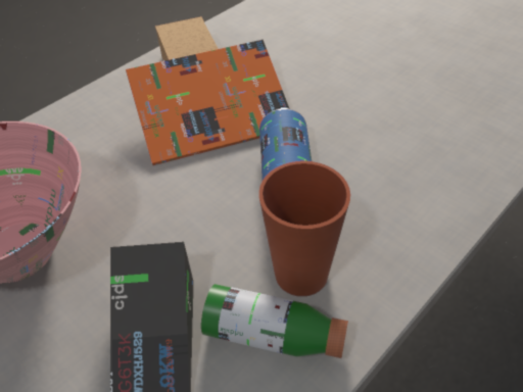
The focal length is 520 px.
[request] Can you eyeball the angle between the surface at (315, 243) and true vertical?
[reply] ~6 deg.
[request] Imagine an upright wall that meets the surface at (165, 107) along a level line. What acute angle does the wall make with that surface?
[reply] ~66 deg.
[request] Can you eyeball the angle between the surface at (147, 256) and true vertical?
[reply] ~63 deg.
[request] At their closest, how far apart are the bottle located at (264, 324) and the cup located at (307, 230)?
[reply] ~1.8 cm.
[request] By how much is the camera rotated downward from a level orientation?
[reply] ~48 deg.
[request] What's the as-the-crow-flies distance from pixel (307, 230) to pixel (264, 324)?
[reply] ~8.6 cm.
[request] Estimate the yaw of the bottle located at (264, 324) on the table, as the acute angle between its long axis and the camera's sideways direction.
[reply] ~15 deg.
